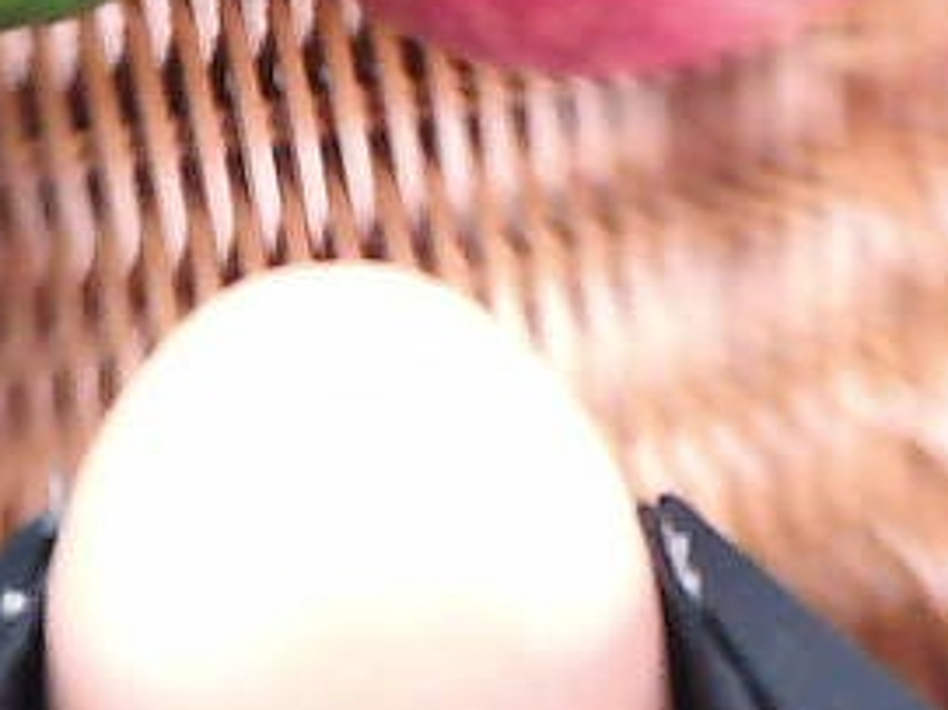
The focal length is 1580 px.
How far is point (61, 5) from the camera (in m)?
0.146
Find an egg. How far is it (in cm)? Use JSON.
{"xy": [365, 697], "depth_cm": 9.4}
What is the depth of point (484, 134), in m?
0.176
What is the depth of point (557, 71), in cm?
14.5
